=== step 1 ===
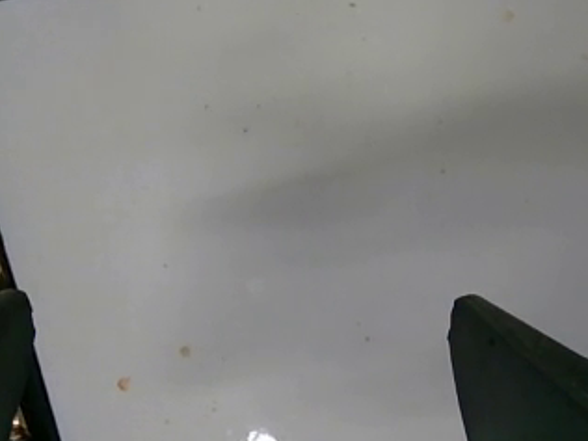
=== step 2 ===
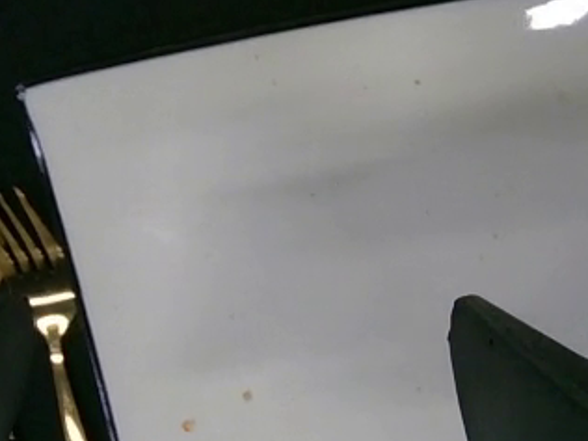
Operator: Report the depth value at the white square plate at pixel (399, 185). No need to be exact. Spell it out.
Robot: twenty-three centimetres
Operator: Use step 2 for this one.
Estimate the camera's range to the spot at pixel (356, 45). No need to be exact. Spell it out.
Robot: twenty-two centimetres
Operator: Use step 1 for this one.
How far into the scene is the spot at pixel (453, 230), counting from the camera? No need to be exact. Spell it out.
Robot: twenty-two centimetres
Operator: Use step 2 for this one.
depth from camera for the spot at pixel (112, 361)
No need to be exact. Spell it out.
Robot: twenty-four centimetres
